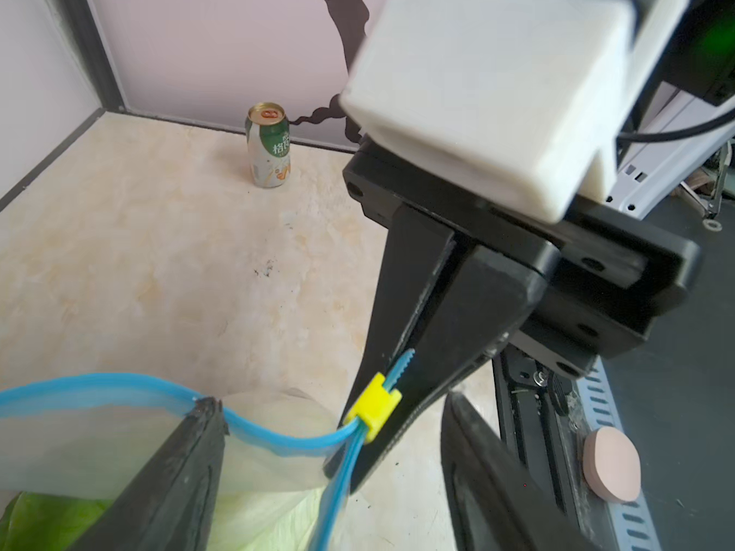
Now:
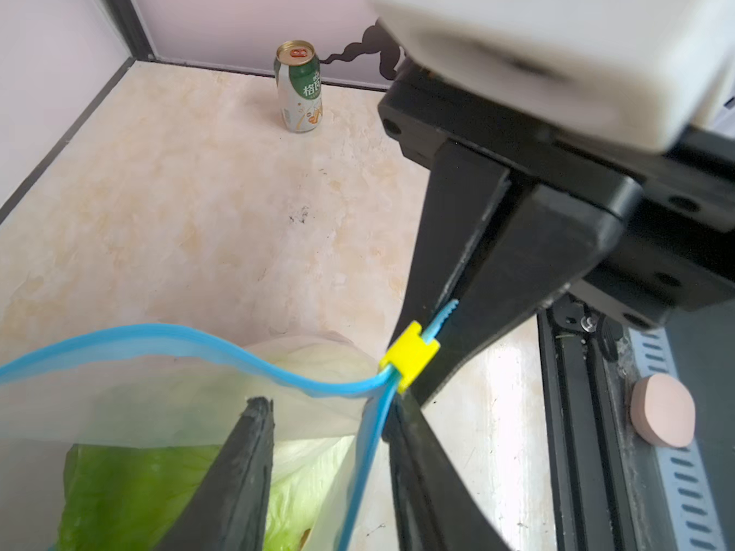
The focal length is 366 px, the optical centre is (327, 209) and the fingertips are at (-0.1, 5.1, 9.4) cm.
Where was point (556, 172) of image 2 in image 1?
[491, 235]
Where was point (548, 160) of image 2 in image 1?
[485, 224]
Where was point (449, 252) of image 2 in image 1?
[405, 304]
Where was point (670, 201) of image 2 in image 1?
[583, 261]
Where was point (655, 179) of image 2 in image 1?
[570, 243]
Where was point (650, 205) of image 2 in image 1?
[569, 265]
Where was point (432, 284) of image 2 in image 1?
[390, 335]
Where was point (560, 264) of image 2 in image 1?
[498, 315]
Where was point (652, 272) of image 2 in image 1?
[575, 323]
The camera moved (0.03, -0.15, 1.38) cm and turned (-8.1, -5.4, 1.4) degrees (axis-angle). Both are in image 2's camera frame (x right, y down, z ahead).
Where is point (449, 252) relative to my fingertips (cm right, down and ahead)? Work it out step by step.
Match in image 1: (405, 304)
Lens distortion: small
With the camera's turn undone = (405, 304) rotated by (8.1, 5.4, -1.4) degrees = (441, 250)
Parallax in x = 441 - 449 = -8 px, too small to triangulate
Estimated depth ≈ 10.0 cm
Right of the camera = (x - centre x) * depth / focal length = (449 - 327) * 10.0 / 366 = 3.3 cm
Down from the camera = (y - centre y) * depth / focal length = (252 - 209) * 10.0 / 366 = 1.2 cm
Offset = (right, down, depth) - fingertips = (3.3, 1.2, 10.0) - (-0.1, 5.1, 9.4) = (3.4, -3.9, 0.6) cm
Between the fingers? no
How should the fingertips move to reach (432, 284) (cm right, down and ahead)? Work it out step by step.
Match in image 1: (390, 335)
Lens distortion: small
With the camera's turn undone = (390, 335) rotated by (8.1, 5.4, -1.4) degrees = (426, 279)
Parallax in x = 426 - 432 = -6 px, too small to triangulate
Estimated depth ≈ 10.1 cm
Right of the camera ≈ 2.9 cm
Down from the camera ≈ 1.9 cm
Offset = (right, down, depth) - fingertips = (2.9, 1.9, 10.1) - (-0.1, 5.1, 9.4) = (3.0, -3.2, 0.7) cm
Between the fingers? no
